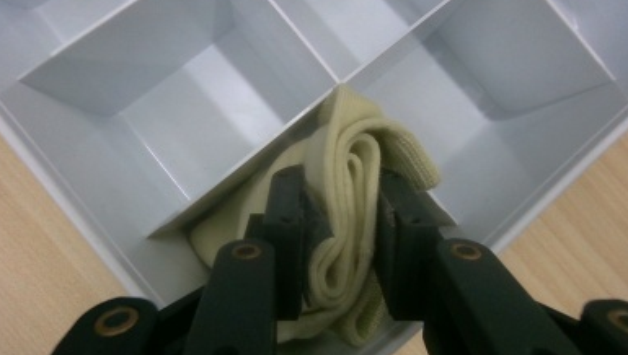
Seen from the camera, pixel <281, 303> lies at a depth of 7.4 cm.
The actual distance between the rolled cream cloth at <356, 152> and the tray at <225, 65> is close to 9.9 cm.
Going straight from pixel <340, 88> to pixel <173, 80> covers 10.0 cm.
